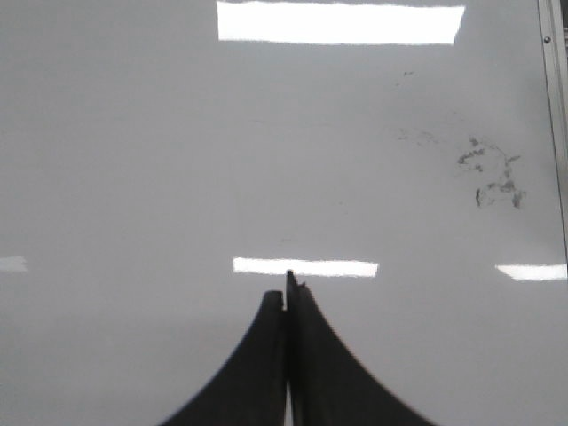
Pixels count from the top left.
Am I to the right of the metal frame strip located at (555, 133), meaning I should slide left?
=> no
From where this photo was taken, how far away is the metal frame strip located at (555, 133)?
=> 36.5 centimetres
